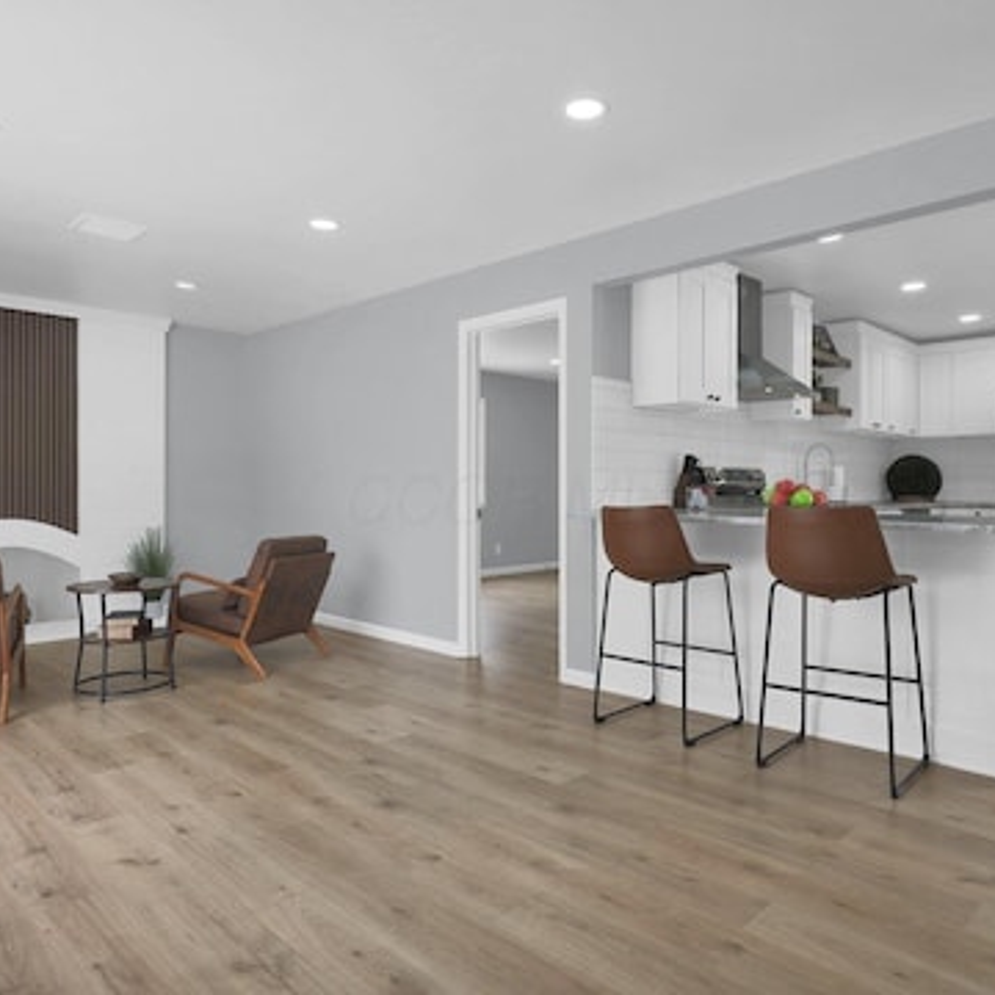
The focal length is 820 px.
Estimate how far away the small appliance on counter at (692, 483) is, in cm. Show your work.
Edges: (687, 453), (687, 508)
Physical size ≈ 35.3 cm
Size in pixels = 508 - 453 = 55 px
Depth = focal length × physical size / size in pixels = 820 × 35.3 / 55 = 526.3 cm
